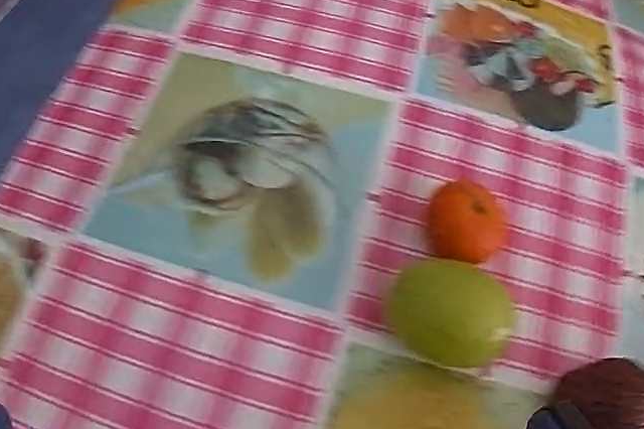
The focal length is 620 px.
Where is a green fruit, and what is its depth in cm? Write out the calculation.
Position in the image: (451, 313)
Opposite edges: (427, 357), (473, 266)
Size in pixels = √((473 - 427)² + (357 - 266)²) = 102 px
True size ≈ 3.8 cm
Distance from the camera = focal length · true size / size in pixels = 620 · 3.8 / 102 = 23.1 cm
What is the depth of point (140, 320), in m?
0.244
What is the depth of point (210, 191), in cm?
27.4
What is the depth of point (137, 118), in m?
0.295
